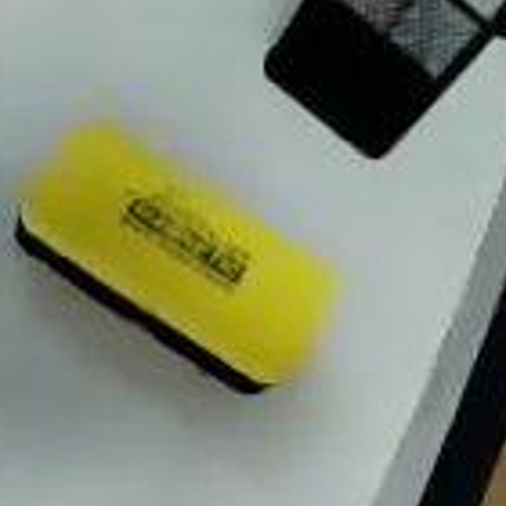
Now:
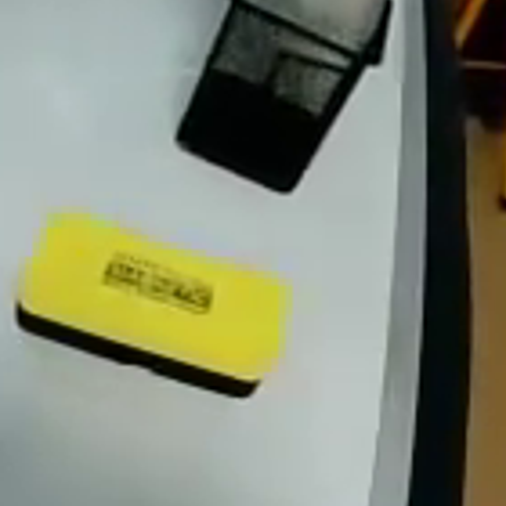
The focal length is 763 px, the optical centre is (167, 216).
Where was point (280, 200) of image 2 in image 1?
[365, 166]
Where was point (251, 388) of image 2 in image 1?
[260, 388]
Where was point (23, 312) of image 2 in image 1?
[23, 229]
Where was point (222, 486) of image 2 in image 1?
[187, 486]
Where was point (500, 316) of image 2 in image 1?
out of view
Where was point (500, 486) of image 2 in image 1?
[503, 488]
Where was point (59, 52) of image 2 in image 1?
out of view
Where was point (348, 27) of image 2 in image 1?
out of view
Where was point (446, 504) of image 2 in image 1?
out of view
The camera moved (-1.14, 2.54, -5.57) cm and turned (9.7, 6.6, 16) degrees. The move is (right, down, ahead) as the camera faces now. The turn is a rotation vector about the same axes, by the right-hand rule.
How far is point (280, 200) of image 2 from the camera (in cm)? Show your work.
Match in image 1: (365, 166)
Lens distortion: small
Without the rotation = (365, 166) rotated by (-9.7, -6.6, -16) degrees = (271, 254)
Disparity in y = 254 - 200 = 54 px
Pixels from centre = 254 - 216 = 38 px
Depth = (focal length * move down - pixels from centre * move ahead) / disparity = (763 * 2.54 - 38 * (-5.57)) / 54 = (1938.02 - (-211.66)) / 54 = 2149.68 / 54 = 39.8 cm
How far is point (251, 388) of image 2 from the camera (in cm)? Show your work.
Match in image 1: (260, 388)
Lens distortion: small
Without the rotation = (260, 388) rotated by (-9.7, -6.6, -16) degrees = (239, 504)
Disparity in y = 504 - 388 = 116 px
Pixels from centre = 504 - 216 = 288 px
Depth = (focal length * move down - pixels from centre * move ahead) / disparity = (763 * 2.54 - 288 * (-5.57)) / 116 = (1938.02 - (-1604.16)) / 116 = 3542.18 / 116 = 30.5 cm
